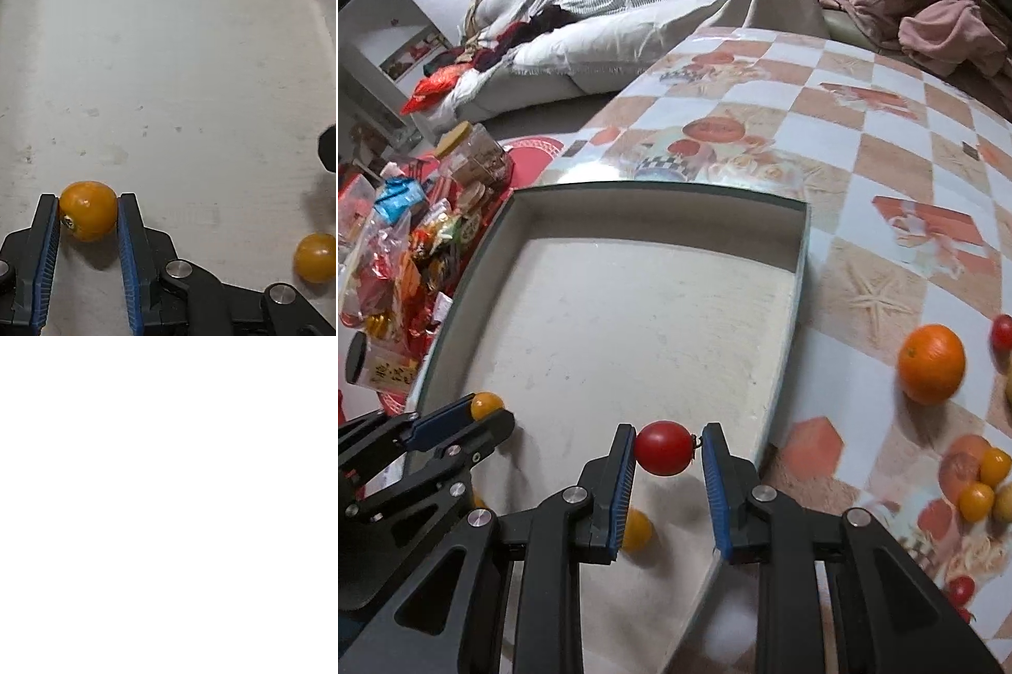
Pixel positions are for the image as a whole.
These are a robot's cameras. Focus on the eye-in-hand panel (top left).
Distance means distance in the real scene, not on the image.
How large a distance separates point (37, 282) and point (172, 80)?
110 millimetres

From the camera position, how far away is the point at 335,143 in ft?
0.408

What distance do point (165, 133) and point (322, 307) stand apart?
0.122 m

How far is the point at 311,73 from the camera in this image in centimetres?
17.6

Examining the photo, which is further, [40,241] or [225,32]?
[225,32]

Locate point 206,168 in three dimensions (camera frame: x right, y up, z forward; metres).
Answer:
(0.017, 0.000, 0.151)

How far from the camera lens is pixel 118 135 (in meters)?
0.144

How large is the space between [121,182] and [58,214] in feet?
0.114

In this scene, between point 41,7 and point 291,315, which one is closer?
point 291,315

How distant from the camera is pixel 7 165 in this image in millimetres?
131

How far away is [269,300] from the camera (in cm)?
7.7

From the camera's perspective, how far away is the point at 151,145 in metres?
0.147

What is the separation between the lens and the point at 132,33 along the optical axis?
0.511ft

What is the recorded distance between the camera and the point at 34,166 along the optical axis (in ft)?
0.440

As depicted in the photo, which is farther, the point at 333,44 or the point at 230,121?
the point at 333,44

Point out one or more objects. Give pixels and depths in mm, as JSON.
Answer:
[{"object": "yellow cherry tomato", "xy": [89, 216], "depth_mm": 113}, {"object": "shallow white tray", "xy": [156, 71], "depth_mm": 154}]

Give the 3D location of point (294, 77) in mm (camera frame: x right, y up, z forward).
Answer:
(71, 46, 172)

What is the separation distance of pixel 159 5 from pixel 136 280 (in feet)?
0.449
